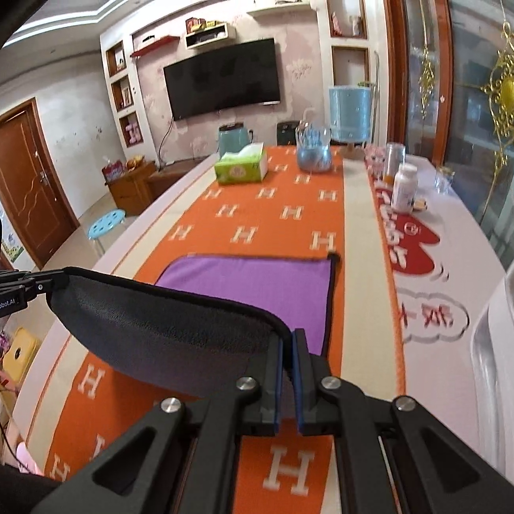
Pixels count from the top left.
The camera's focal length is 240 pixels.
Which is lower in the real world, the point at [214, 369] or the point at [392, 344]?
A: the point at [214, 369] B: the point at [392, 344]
B
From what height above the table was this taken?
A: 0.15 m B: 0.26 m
B
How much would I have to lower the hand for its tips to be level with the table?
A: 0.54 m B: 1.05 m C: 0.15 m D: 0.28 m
C
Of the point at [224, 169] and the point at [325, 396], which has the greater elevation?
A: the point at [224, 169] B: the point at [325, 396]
B
